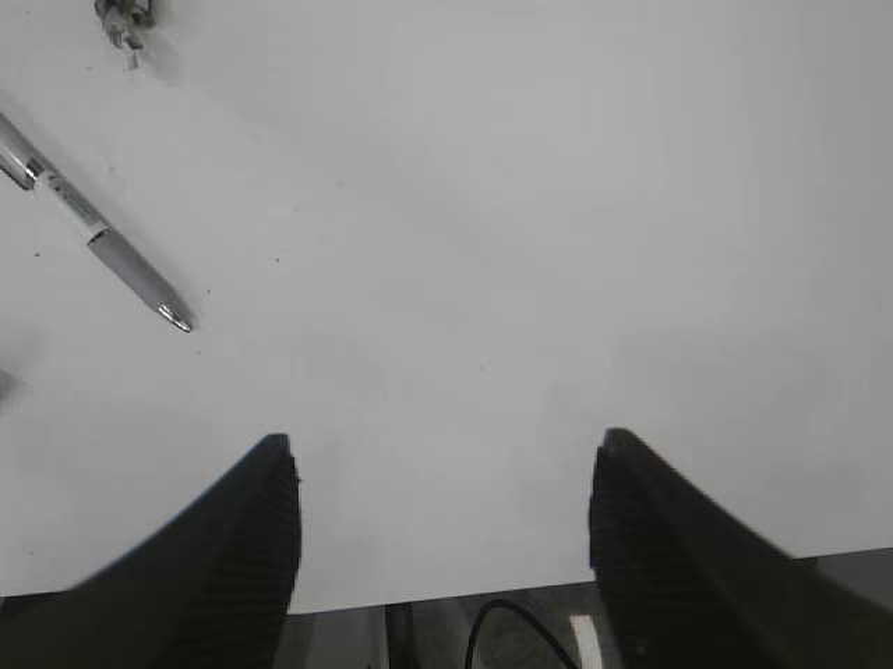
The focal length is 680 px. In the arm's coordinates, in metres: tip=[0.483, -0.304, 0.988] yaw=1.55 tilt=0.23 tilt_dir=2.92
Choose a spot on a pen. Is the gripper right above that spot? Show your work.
Pen: pixel (117, 259)
Going straight down, the gripper lands at: (414, 275)
Offset right in the image ≈ -0.127 m
Offset up in the image ≈ 0.010 m
Image right, in the arm's axes = (cos(yaw), sin(yaw)) = (cos(1.55), sin(1.55)) = (0.021, 1.000)
Image up, in the arm's axes = (-sin(yaw), cos(yaw)) = (-1.000, 0.021)
Move = offset right × image right + offset up × image up = -0.127 × (0.021, 1.000) + 0.010 × (-1.000, 0.021) = (-0.013, -0.127) m
Target = tip + move = (0.483, -0.304) + (-0.013, -0.127) = (0.470, -0.431) m
Distance to move = √((-0.013)² + (-0.127)²) = 0.128 m
Lined up (within 0.02 m)? 0.128 ≥ 0.02, so no
